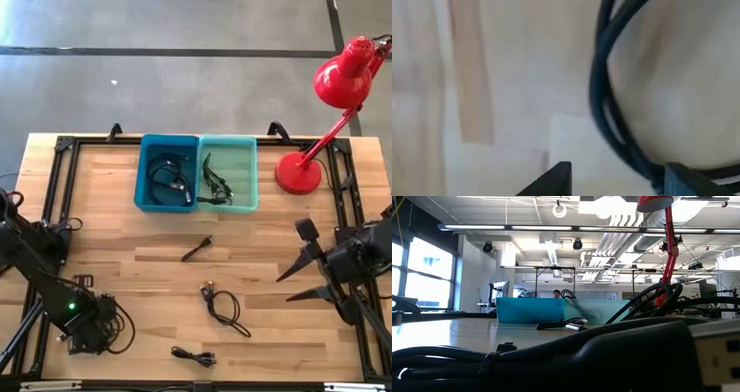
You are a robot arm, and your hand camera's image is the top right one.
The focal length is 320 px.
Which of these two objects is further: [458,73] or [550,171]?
[458,73]

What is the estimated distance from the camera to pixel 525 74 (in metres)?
0.155

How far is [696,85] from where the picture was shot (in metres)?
0.153

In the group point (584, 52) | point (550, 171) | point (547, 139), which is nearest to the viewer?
point (550, 171)

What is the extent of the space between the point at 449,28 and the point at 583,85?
65 millimetres

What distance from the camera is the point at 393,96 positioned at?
0.537 feet

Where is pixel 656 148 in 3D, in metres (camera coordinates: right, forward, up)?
(0.048, 0.169, -0.027)

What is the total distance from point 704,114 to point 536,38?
0.297 feet

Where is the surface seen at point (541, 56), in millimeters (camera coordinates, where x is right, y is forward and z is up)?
(-11, 151, 19)

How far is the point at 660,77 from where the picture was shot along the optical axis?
15.2 centimetres

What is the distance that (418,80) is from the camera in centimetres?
16.0

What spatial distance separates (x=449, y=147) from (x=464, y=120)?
2.1 cm

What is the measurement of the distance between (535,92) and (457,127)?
1.83 inches

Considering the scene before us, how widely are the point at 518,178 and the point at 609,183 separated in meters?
0.052

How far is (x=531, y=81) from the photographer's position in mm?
157

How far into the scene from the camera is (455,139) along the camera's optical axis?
173mm

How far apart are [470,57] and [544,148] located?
0.059 m

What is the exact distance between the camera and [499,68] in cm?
15.5

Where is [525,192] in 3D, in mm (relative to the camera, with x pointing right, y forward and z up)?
(-10, 78, -23)

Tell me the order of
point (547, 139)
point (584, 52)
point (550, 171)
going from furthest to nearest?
point (547, 139)
point (584, 52)
point (550, 171)

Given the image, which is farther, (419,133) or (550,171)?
(419,133)

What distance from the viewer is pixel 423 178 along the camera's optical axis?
18.5 cm

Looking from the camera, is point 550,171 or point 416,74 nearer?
point 550,171
